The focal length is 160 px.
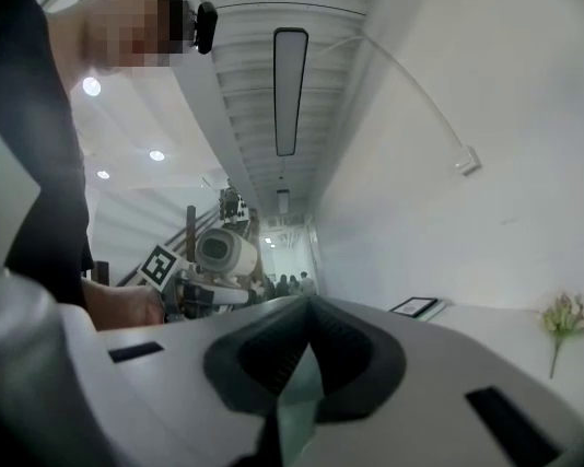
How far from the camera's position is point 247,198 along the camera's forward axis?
2.995 m

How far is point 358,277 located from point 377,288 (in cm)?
38.7

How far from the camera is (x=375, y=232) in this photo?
1.223 metres

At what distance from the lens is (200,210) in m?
4.101

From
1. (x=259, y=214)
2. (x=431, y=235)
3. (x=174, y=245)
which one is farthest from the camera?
(x=259, y=214)

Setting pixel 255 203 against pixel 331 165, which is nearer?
pixel 331 165

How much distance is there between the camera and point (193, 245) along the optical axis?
10.770ft

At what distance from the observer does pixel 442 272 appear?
24.48 inches

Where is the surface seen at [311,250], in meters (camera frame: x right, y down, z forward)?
(0.522, 0.487, 4.525)

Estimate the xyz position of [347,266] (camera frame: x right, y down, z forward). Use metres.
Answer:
(0.682, 0.419, 1.988)

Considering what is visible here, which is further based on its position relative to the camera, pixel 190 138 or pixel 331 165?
pixel 190 138

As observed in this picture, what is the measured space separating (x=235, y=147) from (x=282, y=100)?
2.970 feet

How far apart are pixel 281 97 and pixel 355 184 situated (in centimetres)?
97.3

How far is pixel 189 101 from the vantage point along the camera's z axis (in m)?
0.955

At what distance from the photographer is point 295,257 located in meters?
5.218

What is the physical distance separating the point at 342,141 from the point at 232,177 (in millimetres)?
1563

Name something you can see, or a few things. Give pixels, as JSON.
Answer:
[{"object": "dryer", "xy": [221, 254]}]

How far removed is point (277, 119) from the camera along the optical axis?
3.840 ft
